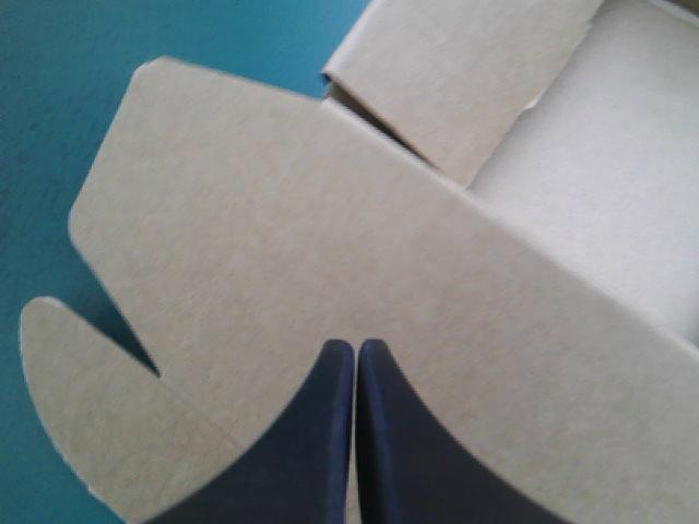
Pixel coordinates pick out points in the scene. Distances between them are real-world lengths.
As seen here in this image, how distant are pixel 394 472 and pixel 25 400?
0.362 meters

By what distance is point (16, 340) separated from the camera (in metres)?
0.360

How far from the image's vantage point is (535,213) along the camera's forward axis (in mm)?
325

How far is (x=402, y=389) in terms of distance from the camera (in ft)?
0.313

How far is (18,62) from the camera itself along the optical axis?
1.301 ft

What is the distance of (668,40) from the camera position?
1.082ft

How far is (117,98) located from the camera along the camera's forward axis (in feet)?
1.246

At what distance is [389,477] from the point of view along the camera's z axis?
0.070 meters

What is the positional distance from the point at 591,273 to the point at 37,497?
1.197 feet

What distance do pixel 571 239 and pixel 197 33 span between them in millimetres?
283

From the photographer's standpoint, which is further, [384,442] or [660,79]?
[660,79]

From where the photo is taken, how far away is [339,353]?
0.360ft

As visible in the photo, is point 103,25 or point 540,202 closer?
point 540,202

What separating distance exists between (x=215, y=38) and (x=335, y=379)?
33.4 cm

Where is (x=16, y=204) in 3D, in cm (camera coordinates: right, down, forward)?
(-23.0, -2.2, 37.8)

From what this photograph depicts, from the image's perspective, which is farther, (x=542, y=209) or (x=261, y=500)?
(x=542, y=209)

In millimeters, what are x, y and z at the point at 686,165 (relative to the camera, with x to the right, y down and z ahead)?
(197, -41, 317)
